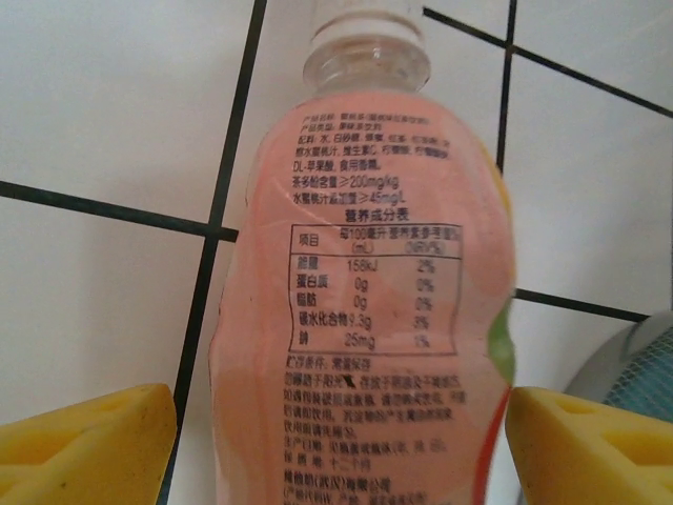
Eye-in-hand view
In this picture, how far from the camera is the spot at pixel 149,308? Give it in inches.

4.6 inches

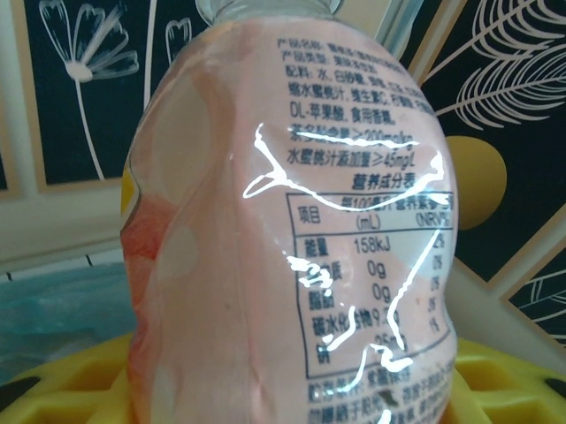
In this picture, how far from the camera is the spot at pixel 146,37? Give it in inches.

17.3 inches

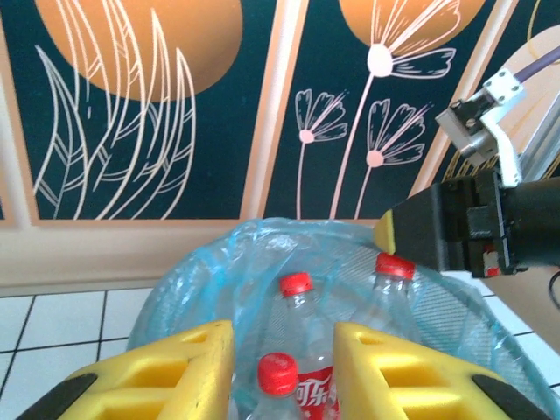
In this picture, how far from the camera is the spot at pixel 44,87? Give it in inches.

16.6 inches

